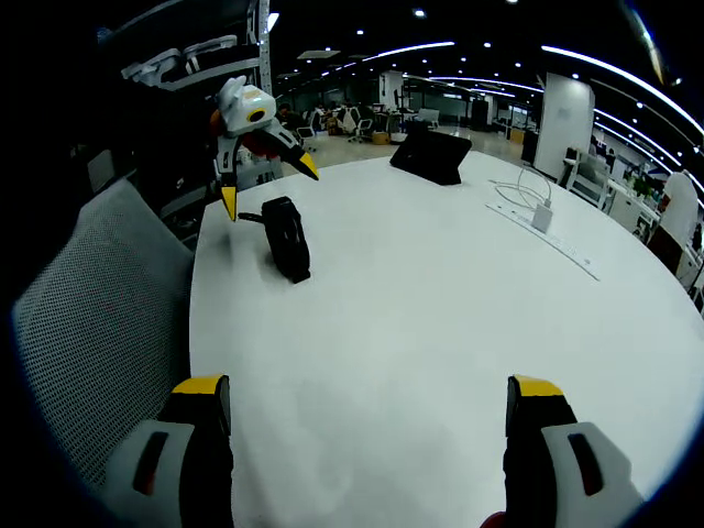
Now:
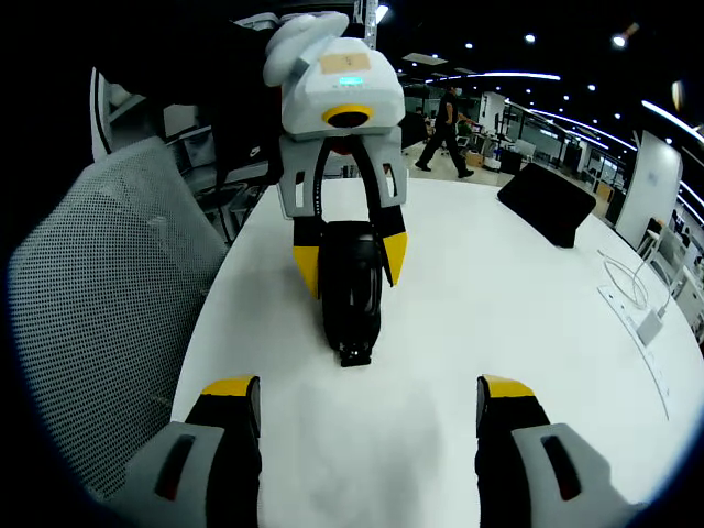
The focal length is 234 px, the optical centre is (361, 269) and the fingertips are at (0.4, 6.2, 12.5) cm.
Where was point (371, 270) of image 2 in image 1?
[292, 218]
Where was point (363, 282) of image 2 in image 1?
[290, 224]
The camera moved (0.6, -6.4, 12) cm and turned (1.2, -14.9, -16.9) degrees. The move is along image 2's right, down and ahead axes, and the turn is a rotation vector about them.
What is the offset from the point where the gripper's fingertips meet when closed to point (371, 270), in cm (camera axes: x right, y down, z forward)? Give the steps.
Same point in image 1: (292, 218)
Lens distortion: too large to triangulate
Depth by eye ≈ 15.6 cm
Right of the camera = (x − centre x) × depth / focal length = (371 − 361) × 15.6 / 234 = 0.7 cm
Down from the camera = (y − centre y) × depth / focal length = (270 − 269) × 15.6 / 234 = 0.1 cm
Offset = (right, down, depth) − fingertips = (0.7, 0.1, 15.6) − (0.4, 6.2, 12.5) = (0.3, -6.1, 3.1) cm
Would the fingertips close on that exact spot? no
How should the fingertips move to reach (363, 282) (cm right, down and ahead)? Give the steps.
Same point in image 1: (290, 224)
Lens distortion: small
Corrected for the turn = (290, 224) rotated by (-1.2, 14.9, 16.9) degrees = (367, 221)
Parallax in y = 221 − 282 = -61 px
Pixels from centre = 221 − 269 = -48 px
Depth = (focal length × move down − pixels from centre × move ahead) / parallax = (234 × (-6.4) − (-48) × 12) / (-61) = (-1497.6 − (-576)) / (-61) = -921.6 / (-61) = 15.1 cm
Right of the camera = (x − centre x) × depth / focal length = (363 − 361) × 15.1 / 234 = 0.1 cm
Down from the camera = (y − centre y) × depth / focal length = (282 − 269) × 15.1 / 234 = 0.8 cm
Offset = (right, down, depth) − fingertips = (0.1, 0.8, 15.1) − (0.4, 6.2, 12.5) = (-0.3, -5.4, 2.6) cm
Would the fingertips close on that exact spot? no
